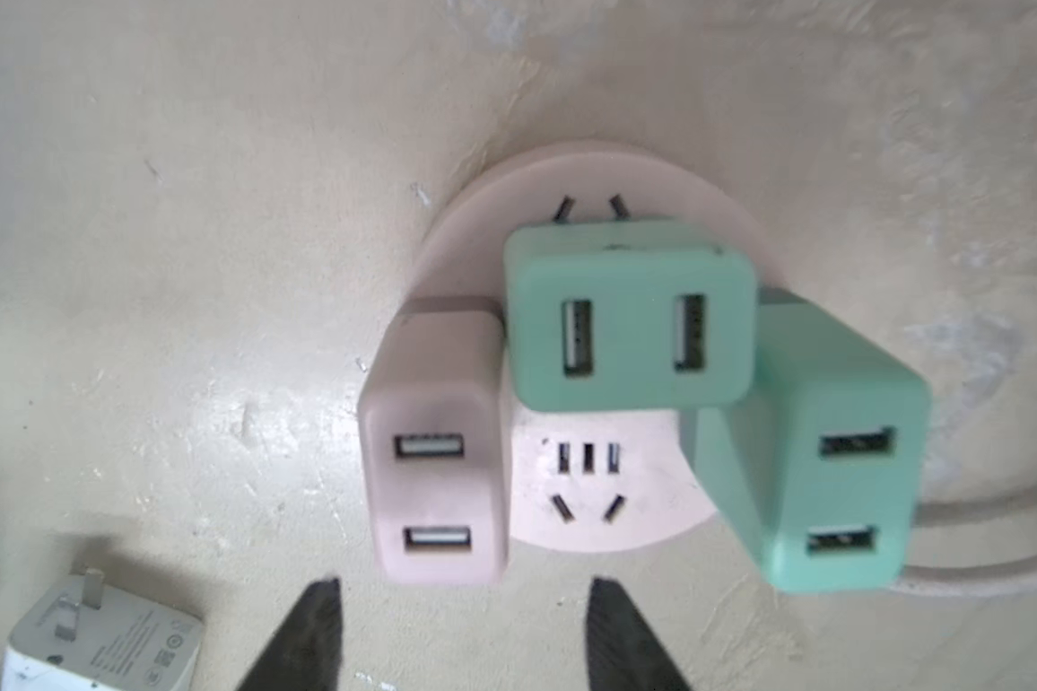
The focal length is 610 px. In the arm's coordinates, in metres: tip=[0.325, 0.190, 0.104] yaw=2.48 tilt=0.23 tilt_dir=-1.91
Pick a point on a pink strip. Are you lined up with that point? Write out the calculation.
Pink strip: at (615, 496)
Spot straight below the gripper: (475, 550)
Gap right in the image ≈ 0.034 m
Gap up in the image ≈ -0.018 m, ignoring height (the point only appears above the landing spot because of the viewpoint)
Image right, in the arm's axes = (cos(yaw), sin(yaw)) = (cos(2.48), sin(2.48)) = (-0.789, 0.614)
Image up, in the arm's axes = (-sin(yaw), cos(yaw)) = (-0.614, -0.789)
Move = gap right × image right + gap up × image up = 0.034 × (-0.789, 0.614) + (-0.018) × (-0.614, -0.789) = (-0.016, 0.035) m
New position = tip + move = (0.325, 0.190) + (-0.016, 0.035) = (0.309, 0.225) m
Length of the move = √((-0.016)² + 0.035²) = 0.038 m
Lined up (within 0.02 m)? 0.038 ≥ 0.02, so no
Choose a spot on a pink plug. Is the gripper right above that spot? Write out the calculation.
Pink plug: at (431, 444)
Spot straight below the gripper: (475, 550)
Gap right in the image ≈ -0.008 m
Gap up in the image ≈ 0.020 m
Image right, in the arm's axes = (cos(yaw), sin(yaw)) = (cos(2.48), sin(2.48)) = (-0.789, 0.614)
Image up, in the arm's axes = (-sin(yaw), cos(yaw)) = (-0.614, -0.789)
Move = gap right × image right + gap up × image up = -0.008 × (-0.789, 0.614) + 0.020 × (-0.614, -0.789) = (-0.006, -0.021) m
New position = tip + move = (0.325, 0.190) + (-0.006, -0.021) = (0.319, 0.169) m
Length of the move = √((-0.006)² + (-0.021)²) = 0.022 m
Lined up (within 0.02 m)? 0.022 ≥ 0.02, so no
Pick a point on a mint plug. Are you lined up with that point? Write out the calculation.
Mint plug: at (630, 316)
Spot straight below the gripper: (475, 550)
Gap right in the image ≈ 0.025 m
Gap up in the image ≈ 0.043 m
Image right, in the arm's axes = (cos(yaw), sin(yaw)) = (cos(2.48), sin(2.48)) = (-0.789, 0.614)
Image up, in the arm's axes = (-sin(yaw), cos(yaw)) = (-0.614, -0.789)
Move = gap right × image right + gap up × image up = 0.025 × (-0.789, 0.614) + 0.043 × (-0.614, -0.789) = (-0.046, -0.019) m
New position = tip + move = (0.325, 0.190) + (-0.046, -0.019) = (0.279, 0.171) m
Length of the move = √((-0.046)² + (-0.019)²) = 0.050 m
Lined up (within 0.02 m)? 0.050 ≥ 0.02, so no
